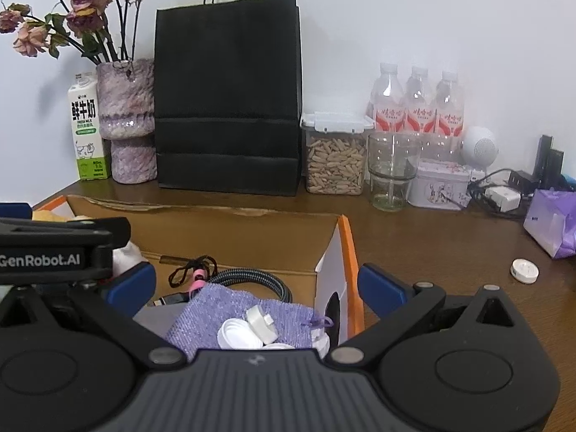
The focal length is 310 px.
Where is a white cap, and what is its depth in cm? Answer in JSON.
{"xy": [385, 68], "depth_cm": 48.4}
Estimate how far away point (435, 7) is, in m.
0.446
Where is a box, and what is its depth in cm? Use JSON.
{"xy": [336, 148], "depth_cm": 48.5}
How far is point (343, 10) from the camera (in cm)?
49.3
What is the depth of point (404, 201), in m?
0.459
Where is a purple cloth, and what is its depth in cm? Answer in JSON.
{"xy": [216, 303], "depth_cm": 21.4}
